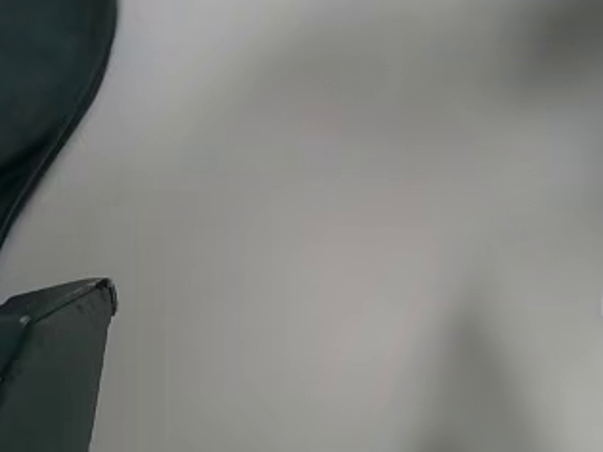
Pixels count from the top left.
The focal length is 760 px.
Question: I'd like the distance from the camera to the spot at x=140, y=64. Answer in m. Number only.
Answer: 0.184

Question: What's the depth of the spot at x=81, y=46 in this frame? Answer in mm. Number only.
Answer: 189

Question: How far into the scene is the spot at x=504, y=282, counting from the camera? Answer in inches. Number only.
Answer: 5.7

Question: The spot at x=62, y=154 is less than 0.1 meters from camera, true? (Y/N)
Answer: N

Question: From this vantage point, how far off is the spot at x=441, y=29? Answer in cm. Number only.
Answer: 20.0

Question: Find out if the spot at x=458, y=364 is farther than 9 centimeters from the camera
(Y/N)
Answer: Y

